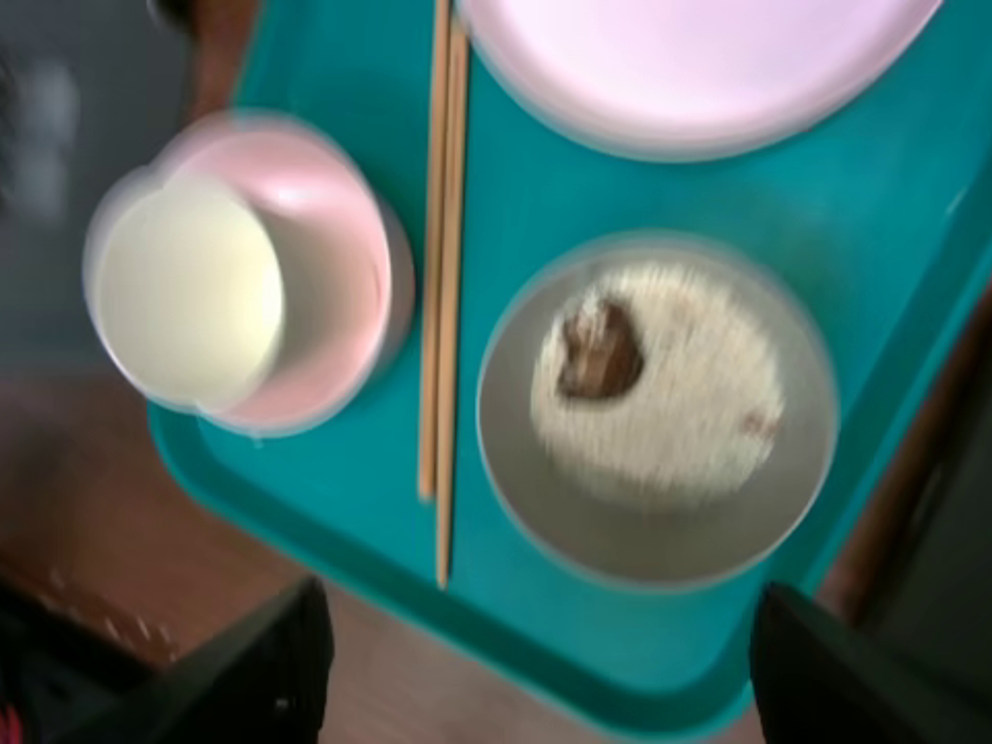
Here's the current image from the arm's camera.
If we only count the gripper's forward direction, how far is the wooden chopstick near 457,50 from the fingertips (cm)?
About 22.5 centimetres
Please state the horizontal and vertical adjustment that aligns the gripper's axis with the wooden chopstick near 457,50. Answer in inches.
1.3 inches left and 3.0 inches up
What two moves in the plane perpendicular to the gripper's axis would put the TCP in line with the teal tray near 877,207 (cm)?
12.2 centimetres right and 2.4 centimetres up
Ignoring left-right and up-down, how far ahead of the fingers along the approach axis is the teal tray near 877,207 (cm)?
About 17.3 centimetres
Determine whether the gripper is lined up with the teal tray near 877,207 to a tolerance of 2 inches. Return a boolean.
False
